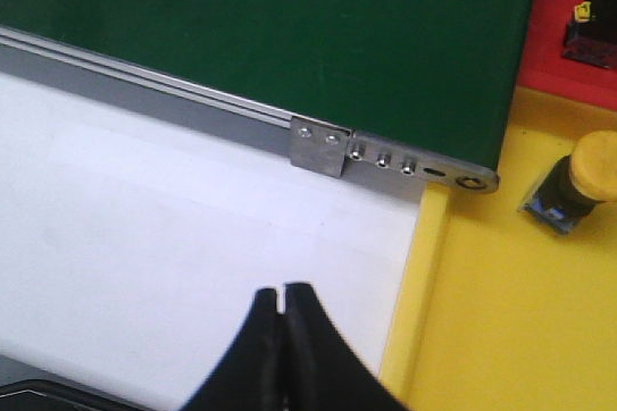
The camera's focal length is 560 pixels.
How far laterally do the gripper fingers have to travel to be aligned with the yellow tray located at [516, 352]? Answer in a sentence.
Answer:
Taken left-right from the claw, the yellow tray located at [516, 352] is located 5.2 in to the right.
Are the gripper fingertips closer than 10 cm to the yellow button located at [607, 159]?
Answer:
No.
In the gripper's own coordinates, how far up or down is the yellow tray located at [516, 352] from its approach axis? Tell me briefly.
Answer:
You'd move 5.4 in down.
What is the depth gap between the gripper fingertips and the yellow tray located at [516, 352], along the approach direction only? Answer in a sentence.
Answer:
The yellow tray located at [516, 352] lies ahead of the gripper tips, along the gripper axis, by 6.7 in.
